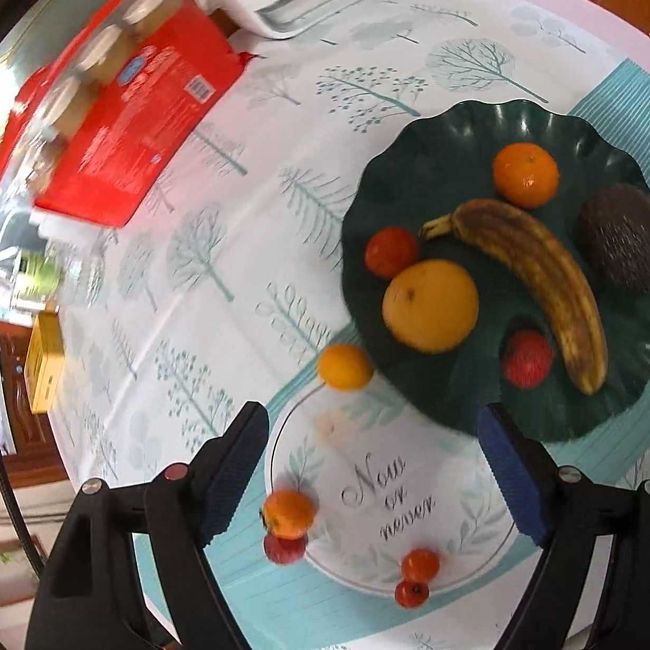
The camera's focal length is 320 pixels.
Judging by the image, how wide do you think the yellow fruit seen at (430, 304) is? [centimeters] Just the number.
5
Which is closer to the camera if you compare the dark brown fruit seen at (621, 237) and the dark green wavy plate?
dark brown fruit
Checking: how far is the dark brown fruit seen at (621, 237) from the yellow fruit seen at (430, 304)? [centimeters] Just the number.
12
